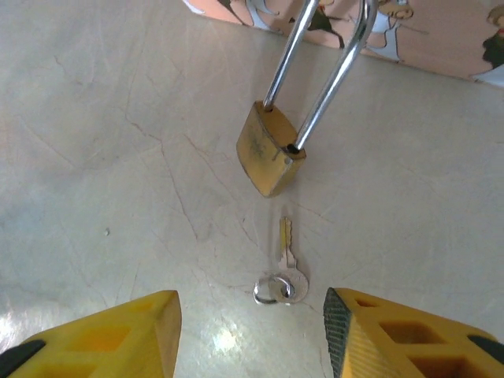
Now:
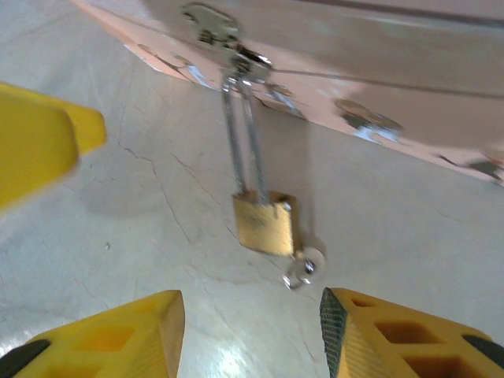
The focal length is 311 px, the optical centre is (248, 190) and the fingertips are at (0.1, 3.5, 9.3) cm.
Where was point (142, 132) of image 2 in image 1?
[153, 106]
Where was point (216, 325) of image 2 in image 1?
[221, 337]
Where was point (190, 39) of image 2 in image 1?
out of view
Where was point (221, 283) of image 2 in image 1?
[230, 291]
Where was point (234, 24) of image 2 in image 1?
out of view
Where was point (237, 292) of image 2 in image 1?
[248, 304]
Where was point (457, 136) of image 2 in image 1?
out of view
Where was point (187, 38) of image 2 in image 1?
out of view
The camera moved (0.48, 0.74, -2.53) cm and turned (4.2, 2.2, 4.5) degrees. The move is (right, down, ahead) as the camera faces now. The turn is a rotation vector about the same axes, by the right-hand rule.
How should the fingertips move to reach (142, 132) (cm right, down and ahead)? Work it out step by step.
Match in image 1: (153, 106)
Lens distortion: small
With the camera's turn undone = (153, 106) rotated by (-4.2, -2.2, -4.5) degrees = (136, 137)
Shift in x = 136 − 142 = -6 px, too small to triangulate
Depth ≈ 20.2 cm
Right of the camera = (x − centre x) × depth ÷ focal length = (142 − 248) × 20.2 ÷ 311 = -6.9 cm
Down from the camera = (y − centre y) × depth ÷ focal length = (132 − 190) × 20.2 ÷ 311 = -3.8 cm
From the fingertips = (right, down, depth) − fingertips = (-6.9, -3.8, 20.2) − (0.1, 3.5, 9.3) = (-7.0, -7.3, 10.9) cm
Would the fingertips close on that exact spot? no
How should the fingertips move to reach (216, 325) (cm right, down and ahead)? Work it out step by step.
Match in image 1: (221, 337)
Lens distortion: small
With the camera's turn undone = (221, 337) rotated by (-4.2, -2.2, -4.5) degrees = (221, 369)
Shift in y = 369 − 325 = 44 px
Pixels from centre = 369 − 190 = 179 px
Depth = (focal length × move down − pixels from centre × move ahead) ÷ shift = (311 × 0.74 − 179 × (-2.53)) ÷ 44 = (230.14 − (-452.87)) ÷ 44 = 683.01 ÷ 44 = 15.5 cm
Right of the camera = (x − centre x) × depth ÷ focal length = (216 − 248) × 15.5 ÷ 311 = -1.6 cm
Down from the camera = (y − centre y) × depth ÷ focal length = (325 − 190) × 15.5 ÷ 311 = 6.7 cm
From the fingertips = (right, down, depth) − fingertips = (-1.6, 6.7, 15.5) − (0.1, 3.5, 9.3) = (-1.7, 3.2, 6.2) cm
Would the fingertips close on that exact spot? no
